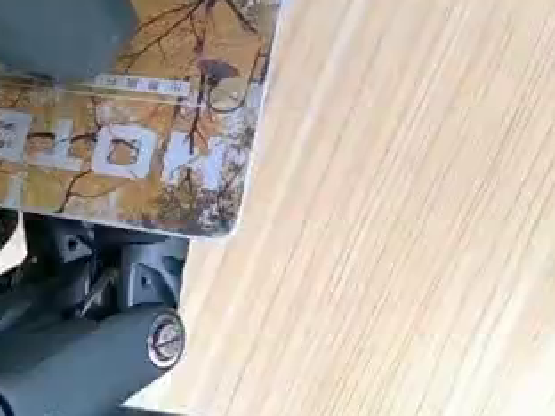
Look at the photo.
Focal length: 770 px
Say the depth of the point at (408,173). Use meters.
0.25 m

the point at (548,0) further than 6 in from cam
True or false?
True

